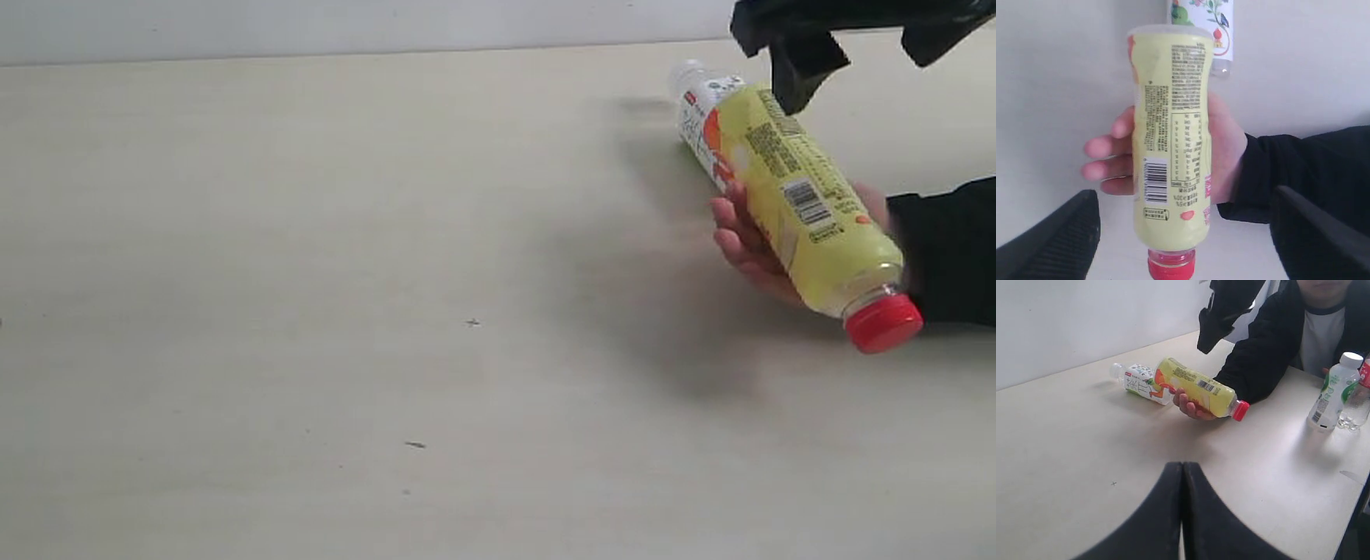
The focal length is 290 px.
Which object, the point at [1207, 355] or the red-labelled bottle @ [1361, 394], has more distance to the camera? Answer: point at [1207, 355]
the camera and the person @ [1323, 320] more than 35cm apart? Answer: yes
Estimate how far from the lens the green-white bottle @ [1331, 391] is. In centimeters, please. Number only. Answer: 58.8
At what distance from the camera does the point at [1173, 490] appear, in centimeters? Number only. Answer: 9.1
What's the distance to the point at [1092, 327] from the camera position, in centimeters? Number only. Answer: 76.8
how far away is the point at [1077, 503] from the camera in this shot
In centimeters, please. Number only. Answer: 43.6
How far is the point at [1248, 379] from me, looking through this camera, in centimeters? Number only. Answer: 69.0
